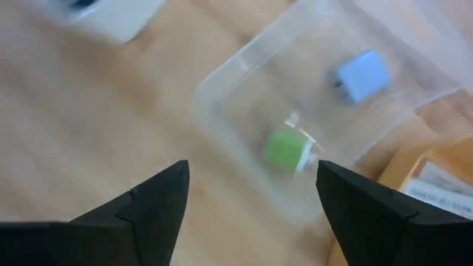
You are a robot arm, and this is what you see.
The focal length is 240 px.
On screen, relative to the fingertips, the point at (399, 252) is lower.
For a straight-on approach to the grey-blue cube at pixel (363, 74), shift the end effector 11.5 centimetres to the right and 2.8 centimetres up.
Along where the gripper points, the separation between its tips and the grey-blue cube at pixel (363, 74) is 14.5 centimetres.
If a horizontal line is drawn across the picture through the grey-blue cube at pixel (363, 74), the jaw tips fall below it.
